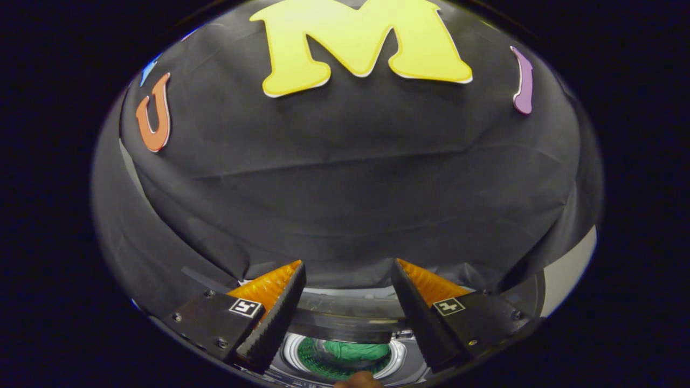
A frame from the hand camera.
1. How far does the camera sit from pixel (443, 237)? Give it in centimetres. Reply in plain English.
From the lens, pixel (443, 237) is about 56.1 cm away.
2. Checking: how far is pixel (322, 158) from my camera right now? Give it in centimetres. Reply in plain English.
The camera is separated from pixel (322, 158) by 35.5 cm.
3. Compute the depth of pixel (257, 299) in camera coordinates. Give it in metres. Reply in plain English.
In camera coordinates, pixel (257, 299) has a depth of 0.079 m.
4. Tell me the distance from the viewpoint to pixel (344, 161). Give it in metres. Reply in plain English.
Pixel (344, 161) has a depth from the camera of 0.359 m.
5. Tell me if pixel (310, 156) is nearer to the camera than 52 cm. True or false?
true
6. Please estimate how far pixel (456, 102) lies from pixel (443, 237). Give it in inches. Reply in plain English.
The direct distance between pixel (456, 102) and pixel (443, 237) works out to 20.0 in.
